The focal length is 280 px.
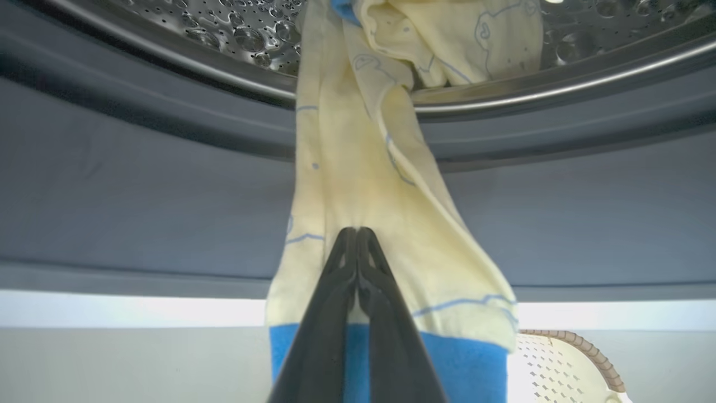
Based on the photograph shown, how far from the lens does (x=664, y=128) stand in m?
0.105

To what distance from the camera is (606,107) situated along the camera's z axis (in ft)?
0.372

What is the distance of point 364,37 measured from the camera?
0.140m

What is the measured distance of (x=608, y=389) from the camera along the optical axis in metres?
0.218
